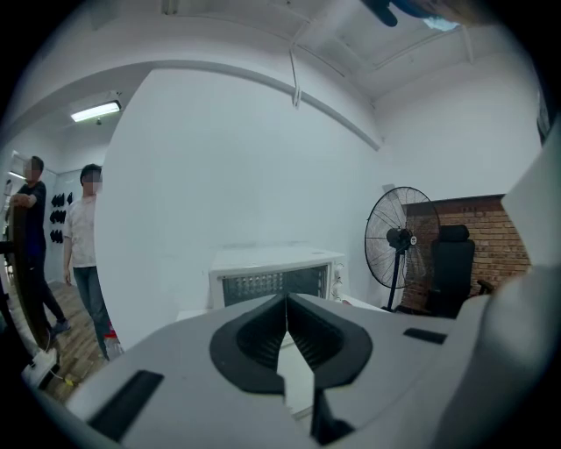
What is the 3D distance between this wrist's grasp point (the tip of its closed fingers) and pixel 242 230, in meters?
0.516

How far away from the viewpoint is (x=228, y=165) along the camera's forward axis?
562 millimetres

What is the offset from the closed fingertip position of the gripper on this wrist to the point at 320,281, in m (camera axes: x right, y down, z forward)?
(0.124, 0.138, 0.312)

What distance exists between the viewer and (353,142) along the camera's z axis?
1041mm

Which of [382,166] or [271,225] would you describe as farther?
[382,166]

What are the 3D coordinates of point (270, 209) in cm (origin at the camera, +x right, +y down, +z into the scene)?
(-5.6, -8.0, 65.3)

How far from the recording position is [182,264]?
467 mm

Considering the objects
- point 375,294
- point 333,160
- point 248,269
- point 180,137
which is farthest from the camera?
point 375,294

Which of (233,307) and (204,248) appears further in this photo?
(204,248)

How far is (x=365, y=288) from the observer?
1078mm

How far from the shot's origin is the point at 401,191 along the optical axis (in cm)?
74.6

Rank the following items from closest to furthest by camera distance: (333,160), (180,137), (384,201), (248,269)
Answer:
1. (248,269)
2. (180,137)
3. (384,201)
4. (333,160)

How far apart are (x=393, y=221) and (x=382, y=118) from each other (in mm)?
1640

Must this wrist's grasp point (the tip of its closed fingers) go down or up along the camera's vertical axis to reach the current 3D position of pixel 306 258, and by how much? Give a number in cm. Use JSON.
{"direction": "down", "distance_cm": 4.8}

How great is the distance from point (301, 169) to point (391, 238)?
2.860ft

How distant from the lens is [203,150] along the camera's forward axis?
50.7 centimetres

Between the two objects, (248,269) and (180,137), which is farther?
(180,137)

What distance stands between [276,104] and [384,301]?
7.697ft

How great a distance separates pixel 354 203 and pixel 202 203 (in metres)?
1.039

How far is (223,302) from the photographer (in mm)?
272

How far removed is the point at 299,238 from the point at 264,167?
428 mm

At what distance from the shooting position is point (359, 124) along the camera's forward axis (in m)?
1.054

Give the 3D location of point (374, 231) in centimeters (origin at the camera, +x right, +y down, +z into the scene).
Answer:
(65.8, 4.2, 82.5)

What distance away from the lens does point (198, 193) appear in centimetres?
50.4

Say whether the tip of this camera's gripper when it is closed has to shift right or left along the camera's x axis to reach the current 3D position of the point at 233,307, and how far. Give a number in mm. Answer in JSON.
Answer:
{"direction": "left", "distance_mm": 42}

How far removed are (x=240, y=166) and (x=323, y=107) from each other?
2.976 ft

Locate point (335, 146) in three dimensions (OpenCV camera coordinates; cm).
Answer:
(41.9, -62.2, 90.5)
